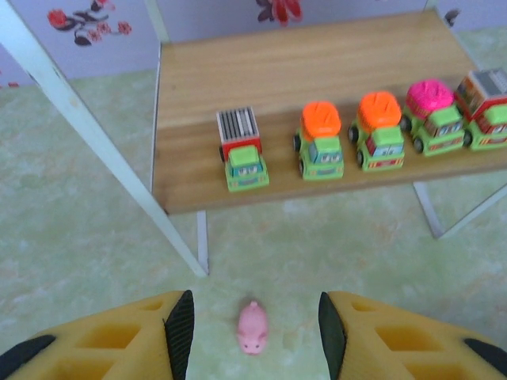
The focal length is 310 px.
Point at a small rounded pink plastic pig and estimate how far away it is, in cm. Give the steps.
Pixel: (253, 328)
Edges: (238, 327), (267, 327)
Apparent span = 267 − 238 = 29 px
Physical span ≈ 2.9 cm
Distance = focal length × physical span / apparent span = 310 × 2.9 / 29 = 31.0 cm
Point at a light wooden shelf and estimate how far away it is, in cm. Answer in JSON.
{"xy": [238, 71], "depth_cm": 29.4}
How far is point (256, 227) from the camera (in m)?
0.388
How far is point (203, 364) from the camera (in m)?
0.316
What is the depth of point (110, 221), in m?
0.404
